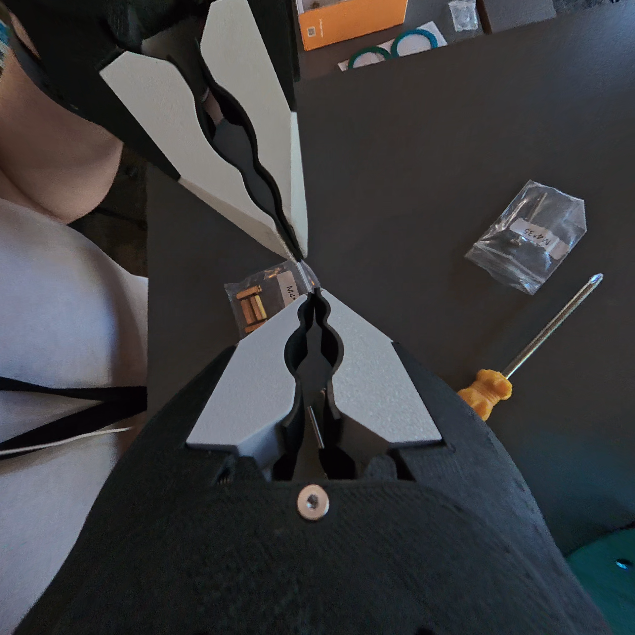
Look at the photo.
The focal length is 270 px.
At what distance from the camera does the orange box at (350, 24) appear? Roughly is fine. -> 72 cm
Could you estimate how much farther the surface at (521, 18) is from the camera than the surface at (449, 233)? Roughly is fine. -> 54 cm
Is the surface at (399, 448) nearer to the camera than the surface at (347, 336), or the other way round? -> the surface at (399, 448)
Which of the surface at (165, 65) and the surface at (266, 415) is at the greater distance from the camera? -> the surface at (165, 65)
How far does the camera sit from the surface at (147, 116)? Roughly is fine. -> 10 cm
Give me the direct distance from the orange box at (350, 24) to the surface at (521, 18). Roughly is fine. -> 44 cm
